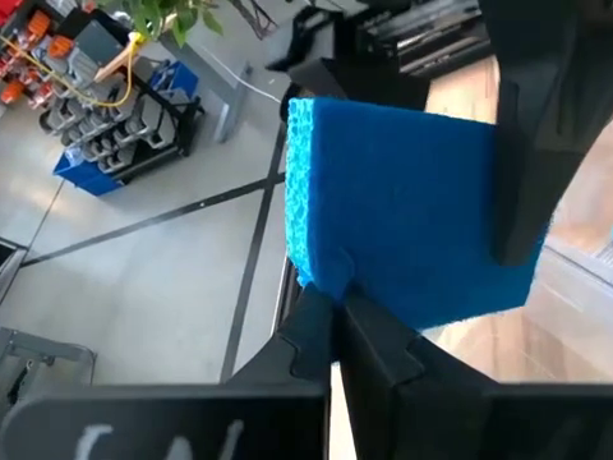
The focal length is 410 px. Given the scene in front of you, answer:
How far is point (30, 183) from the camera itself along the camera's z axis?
184.61 inches

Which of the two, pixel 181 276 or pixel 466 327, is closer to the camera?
pixel 466 327

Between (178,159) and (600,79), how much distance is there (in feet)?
10.53

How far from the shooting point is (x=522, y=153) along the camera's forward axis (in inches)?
4.30

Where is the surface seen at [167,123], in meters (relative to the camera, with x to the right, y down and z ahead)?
(-0.986, -0.757, 2.920)

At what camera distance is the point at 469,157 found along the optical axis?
114mm

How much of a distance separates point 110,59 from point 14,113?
3.46m

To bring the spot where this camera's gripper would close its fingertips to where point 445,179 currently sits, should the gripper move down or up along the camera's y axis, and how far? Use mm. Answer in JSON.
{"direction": "up", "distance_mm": 34}

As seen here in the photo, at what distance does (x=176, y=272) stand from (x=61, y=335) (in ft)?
4.11

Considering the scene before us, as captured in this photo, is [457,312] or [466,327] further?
[466,327]

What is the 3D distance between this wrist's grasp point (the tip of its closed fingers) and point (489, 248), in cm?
5.2

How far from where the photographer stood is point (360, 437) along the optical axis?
0.260ft

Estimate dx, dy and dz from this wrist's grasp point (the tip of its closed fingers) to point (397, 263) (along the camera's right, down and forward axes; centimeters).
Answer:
(1.7, -1.1, 0.3)

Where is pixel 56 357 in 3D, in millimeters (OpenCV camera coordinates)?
(-1488, 758, 2407)

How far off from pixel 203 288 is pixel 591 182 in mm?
1944

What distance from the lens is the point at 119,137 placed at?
2.95 m

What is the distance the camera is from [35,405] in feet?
0.11

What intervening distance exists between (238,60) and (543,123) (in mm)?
3363

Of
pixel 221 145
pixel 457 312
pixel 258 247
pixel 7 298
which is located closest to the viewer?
pixel 457 312

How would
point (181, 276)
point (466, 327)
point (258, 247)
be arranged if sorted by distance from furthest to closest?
point (181, 276) → point (258, 247) → point (466, 327)

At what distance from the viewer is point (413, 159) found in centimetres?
10.7

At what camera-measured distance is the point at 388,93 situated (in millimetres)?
175

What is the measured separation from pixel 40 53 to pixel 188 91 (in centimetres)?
115.8

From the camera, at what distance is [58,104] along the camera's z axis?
9.238ft

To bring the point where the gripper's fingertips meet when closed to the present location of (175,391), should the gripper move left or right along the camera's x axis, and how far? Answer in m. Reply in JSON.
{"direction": "left", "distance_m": 0.019}

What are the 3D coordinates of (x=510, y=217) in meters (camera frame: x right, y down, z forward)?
(0.057, -0.003, 0.117)

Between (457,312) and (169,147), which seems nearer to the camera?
(457,312)
